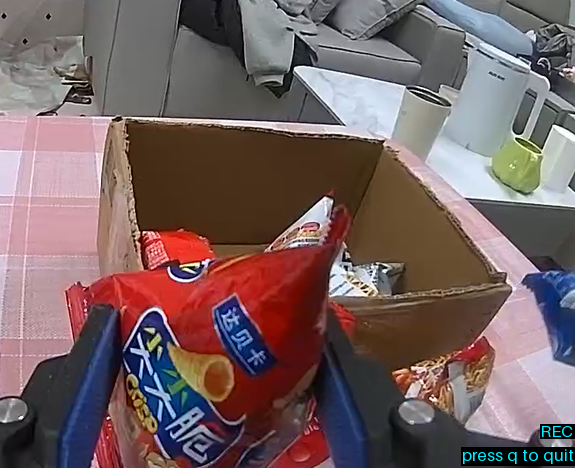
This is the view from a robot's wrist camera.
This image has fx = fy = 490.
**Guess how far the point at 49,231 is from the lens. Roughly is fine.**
Around 41 cm.

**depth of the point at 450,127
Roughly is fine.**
Around 128 cm.

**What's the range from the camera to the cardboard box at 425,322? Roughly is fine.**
Around 29 cm.

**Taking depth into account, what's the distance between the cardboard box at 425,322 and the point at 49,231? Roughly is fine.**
Around 33 cm.

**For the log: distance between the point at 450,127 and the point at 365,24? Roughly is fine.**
Around 114 cm.

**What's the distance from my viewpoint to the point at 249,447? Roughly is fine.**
Around 10 cm.

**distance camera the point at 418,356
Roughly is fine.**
Around 32 cm.

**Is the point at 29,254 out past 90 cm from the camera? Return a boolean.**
False

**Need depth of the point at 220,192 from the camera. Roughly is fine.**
Around 41 cm.

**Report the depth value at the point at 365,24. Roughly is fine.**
Around 218 cm.

